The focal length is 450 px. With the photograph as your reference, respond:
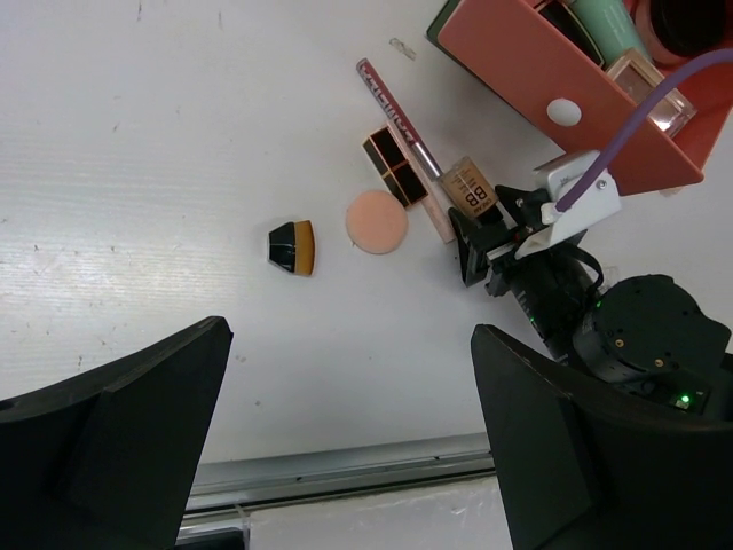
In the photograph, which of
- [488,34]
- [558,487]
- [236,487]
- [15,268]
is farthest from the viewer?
[236,487]

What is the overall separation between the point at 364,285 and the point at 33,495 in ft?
1.16

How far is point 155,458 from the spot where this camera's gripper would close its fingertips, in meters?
0.07

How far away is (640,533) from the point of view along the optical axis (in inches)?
2.50

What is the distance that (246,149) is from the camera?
0.39 metres

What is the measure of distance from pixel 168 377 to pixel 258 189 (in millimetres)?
303

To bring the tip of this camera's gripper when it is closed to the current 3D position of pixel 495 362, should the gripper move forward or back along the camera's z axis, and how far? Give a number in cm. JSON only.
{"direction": "back", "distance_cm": 2.4}

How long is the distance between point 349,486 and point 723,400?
0.956 feet

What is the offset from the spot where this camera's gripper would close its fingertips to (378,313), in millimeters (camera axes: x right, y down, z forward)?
(17, 15, 267)

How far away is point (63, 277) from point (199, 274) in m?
0.10

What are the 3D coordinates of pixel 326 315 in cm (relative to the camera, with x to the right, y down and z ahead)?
(-3.5, 3.2, 40.0)

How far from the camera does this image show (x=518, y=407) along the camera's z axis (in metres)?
0.11

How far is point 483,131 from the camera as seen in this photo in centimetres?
46.9

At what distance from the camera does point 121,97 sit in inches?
14.14

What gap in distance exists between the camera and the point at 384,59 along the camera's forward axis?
438 mm

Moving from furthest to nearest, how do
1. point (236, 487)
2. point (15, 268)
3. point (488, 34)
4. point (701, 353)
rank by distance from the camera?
point (236, 487), point (15, 268), point (488, 34), point (701, 353)

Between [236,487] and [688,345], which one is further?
[236,487]

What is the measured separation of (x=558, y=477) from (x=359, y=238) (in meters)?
0.34

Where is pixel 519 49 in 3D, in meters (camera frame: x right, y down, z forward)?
(0.092, -0.137, 0.267)

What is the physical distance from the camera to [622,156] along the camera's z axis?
0.970ft

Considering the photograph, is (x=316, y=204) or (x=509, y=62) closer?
(x=509, y=62)

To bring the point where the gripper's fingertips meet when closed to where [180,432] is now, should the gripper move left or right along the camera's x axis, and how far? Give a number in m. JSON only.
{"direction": "left", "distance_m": 0.041}

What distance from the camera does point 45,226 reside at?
13.21 inches

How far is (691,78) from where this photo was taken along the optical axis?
0.34 metres

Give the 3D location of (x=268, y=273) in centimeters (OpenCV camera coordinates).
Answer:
(-8.4, -0.5, 38.7)

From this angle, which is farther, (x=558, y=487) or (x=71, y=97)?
(x=71, y=97)
